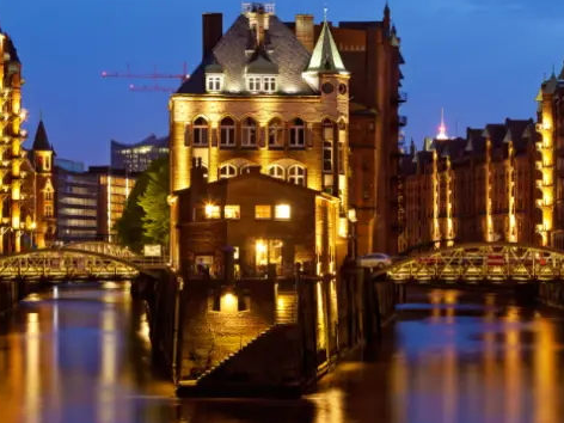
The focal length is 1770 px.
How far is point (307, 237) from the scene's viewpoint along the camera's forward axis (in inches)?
3136

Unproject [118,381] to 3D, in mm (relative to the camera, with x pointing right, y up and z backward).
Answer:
(-7190, -7506, -78751)

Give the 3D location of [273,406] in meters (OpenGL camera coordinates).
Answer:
(-0.34, -7.42, -67.69)

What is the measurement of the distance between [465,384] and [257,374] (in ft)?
41.3

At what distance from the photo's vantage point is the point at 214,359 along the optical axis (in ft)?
235

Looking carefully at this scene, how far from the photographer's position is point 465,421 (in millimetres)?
66151

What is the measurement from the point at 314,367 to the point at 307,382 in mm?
3580

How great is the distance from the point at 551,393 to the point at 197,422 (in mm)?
17930

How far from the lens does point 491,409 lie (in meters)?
69.4

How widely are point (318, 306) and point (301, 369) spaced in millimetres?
7595

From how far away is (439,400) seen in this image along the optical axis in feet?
238

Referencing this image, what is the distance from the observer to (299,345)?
7235 centimetres

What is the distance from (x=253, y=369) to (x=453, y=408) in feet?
26.3

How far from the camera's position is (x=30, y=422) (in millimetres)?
65232

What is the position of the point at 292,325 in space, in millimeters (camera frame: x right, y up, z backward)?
(409, -4546, -70893)

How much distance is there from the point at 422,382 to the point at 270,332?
11.4 metres

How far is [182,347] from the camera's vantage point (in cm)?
7248

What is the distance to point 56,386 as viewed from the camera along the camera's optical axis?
7744 cm
